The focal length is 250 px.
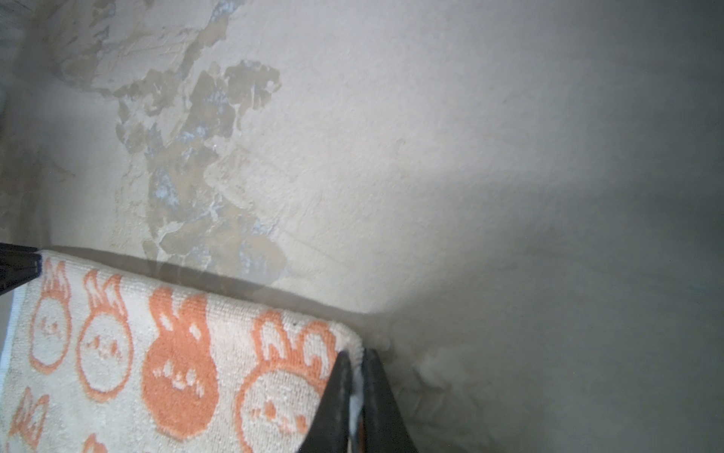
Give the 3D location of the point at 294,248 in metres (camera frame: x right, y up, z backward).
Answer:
(-0.029, -0.011, -0.115)

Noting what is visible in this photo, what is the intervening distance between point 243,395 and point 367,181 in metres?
0.103

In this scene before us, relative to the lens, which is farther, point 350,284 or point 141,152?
point 141,152

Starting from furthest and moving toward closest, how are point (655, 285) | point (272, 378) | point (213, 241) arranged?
1. point (213, 241)
2. point (272, 378)
3. point (655, 285)

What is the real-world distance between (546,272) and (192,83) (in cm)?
19.3

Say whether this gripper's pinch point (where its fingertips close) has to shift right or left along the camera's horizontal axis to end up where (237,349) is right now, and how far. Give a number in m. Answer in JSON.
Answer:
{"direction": "left", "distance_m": 0.053}

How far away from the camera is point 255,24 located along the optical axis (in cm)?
13.5

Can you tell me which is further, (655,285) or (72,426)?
(72,426)

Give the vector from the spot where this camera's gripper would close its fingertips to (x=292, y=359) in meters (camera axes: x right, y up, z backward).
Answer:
(-0.027, -0.003, -0.012)

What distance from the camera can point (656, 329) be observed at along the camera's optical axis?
7.3 cm

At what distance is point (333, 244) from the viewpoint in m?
0.109

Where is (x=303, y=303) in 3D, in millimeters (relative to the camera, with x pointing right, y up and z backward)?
(-24, -33, -111)

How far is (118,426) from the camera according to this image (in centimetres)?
13.6

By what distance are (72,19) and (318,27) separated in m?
0.229

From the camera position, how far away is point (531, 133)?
8.8cm

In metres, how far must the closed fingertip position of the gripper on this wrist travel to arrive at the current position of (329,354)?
0.013

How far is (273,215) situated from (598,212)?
12.3 cm

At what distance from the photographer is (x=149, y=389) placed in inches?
5.14

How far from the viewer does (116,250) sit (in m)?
0.156

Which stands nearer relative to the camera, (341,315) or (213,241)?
(341,315)

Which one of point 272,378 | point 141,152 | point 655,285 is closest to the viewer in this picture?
point 655,285

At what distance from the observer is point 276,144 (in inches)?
4.87

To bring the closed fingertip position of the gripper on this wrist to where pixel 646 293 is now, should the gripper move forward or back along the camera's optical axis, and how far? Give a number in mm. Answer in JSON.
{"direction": "back", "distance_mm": 20}

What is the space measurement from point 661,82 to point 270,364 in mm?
166

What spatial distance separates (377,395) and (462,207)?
2.53 inches

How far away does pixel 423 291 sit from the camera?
9.5 cm

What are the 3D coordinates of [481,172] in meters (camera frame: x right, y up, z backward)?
(0.045, 0.017, -0.092)
